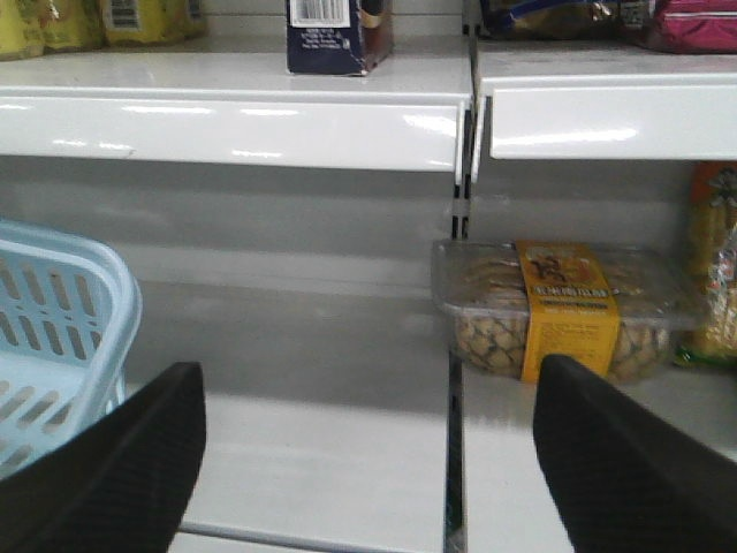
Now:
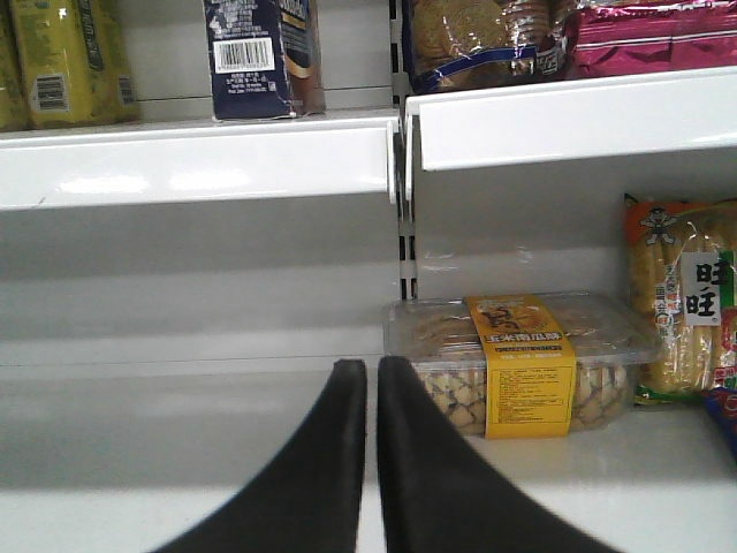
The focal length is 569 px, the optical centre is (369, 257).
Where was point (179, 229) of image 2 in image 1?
hidden
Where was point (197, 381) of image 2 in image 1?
[251, 295]
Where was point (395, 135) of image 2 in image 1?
[466, 113]
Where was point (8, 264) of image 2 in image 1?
[80, 170]
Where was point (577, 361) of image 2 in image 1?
[620, 321]
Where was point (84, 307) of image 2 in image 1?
[150, 216]
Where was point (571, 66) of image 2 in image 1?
[656, 32]
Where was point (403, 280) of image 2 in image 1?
[455, 218]
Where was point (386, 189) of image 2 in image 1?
[453, 170]
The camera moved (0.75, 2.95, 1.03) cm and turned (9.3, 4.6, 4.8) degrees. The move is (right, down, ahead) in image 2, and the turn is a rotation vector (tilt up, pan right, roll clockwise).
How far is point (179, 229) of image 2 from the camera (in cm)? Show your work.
In image 1: hidden, so can't triangulate
Depth by eye ≈ 62.1 cm
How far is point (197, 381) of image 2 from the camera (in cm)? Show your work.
In image 1: (251, 295)
Lens distortion: small
Without the rotation = (251, 295) rotated by (-9.3, -4.6, -4.8) degrees = (206, 404)
Disparity in y = 404 - 381 = 23 px
Pixels from centre = 404 - 257 = 147 px
Depth = (focal length * move down - pixels from centre * move ahead) / disparity = (569 * 2.95 - 147 * 1.03) / 23 = (1678.55 - 151.41) / 23 = 1527.14 / 23 = 66.4 cm
